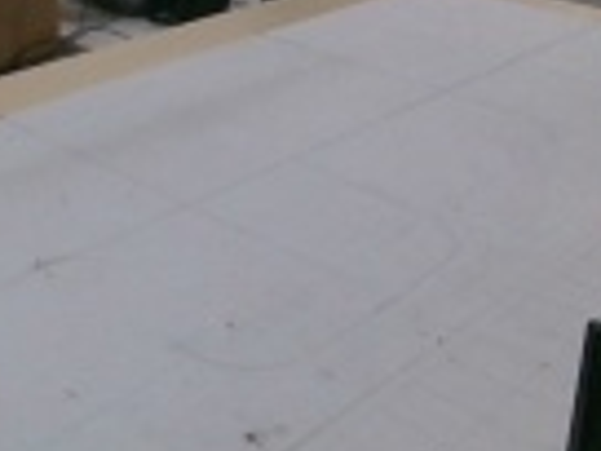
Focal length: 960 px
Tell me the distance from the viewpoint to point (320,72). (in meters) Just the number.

0.565

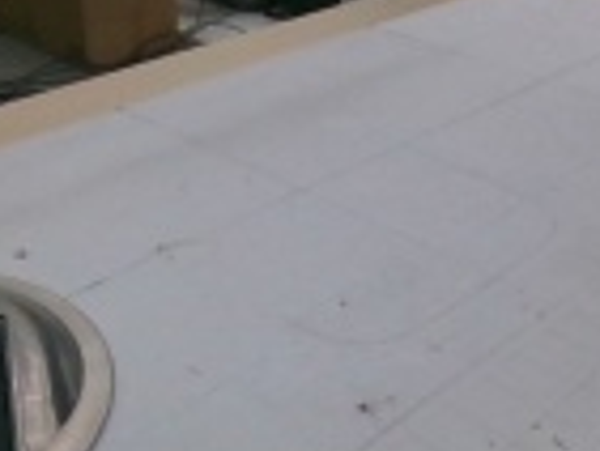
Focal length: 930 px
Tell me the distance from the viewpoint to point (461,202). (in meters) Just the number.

0.409

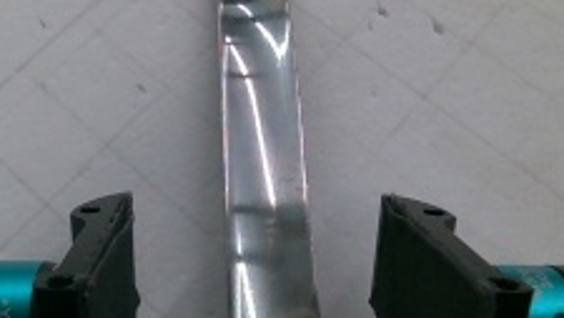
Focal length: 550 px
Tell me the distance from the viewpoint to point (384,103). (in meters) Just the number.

0.136

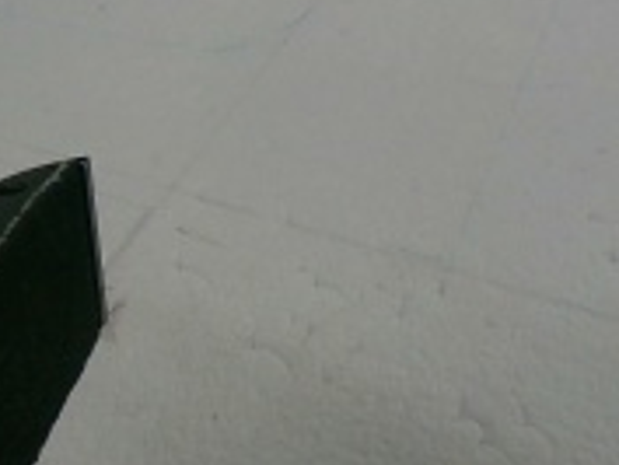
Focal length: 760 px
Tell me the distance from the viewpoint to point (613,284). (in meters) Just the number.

0.161

